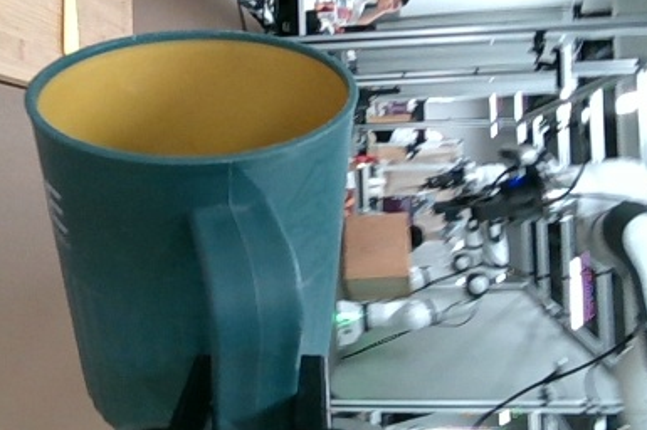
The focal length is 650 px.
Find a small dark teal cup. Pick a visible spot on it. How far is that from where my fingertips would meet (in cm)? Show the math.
Where the fingertips would meet: pixel (258, 392), depth ≈ 16.4 cm
Small dark teal cup: pixel (224, 239), depth ≈ 12.5 cm
Ahead = object depth - fingertip depth = 12.5 - 16.4 = -3.9 cm
Right of the fingertips ≈ -0.4 cm
Down from the fingertips ≈ -4.4 cm
Distance = √(ahead² + right² + down²) = √((-3.9)² + (-0.4)² + (-4.4)²) = 5.9 cm
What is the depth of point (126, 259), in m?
0.139
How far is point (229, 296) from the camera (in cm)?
11.9
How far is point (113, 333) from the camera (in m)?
0.152
